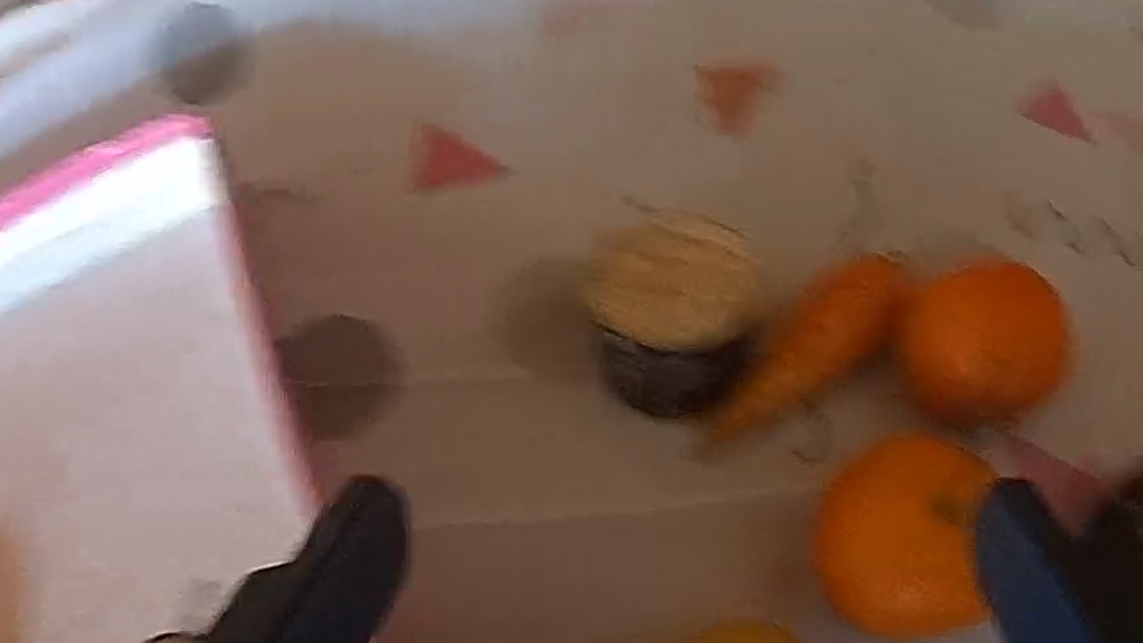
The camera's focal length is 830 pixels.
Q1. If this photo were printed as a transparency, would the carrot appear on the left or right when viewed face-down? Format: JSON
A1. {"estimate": "left"}

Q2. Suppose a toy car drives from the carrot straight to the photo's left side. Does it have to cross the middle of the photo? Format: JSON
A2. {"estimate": "yes"}

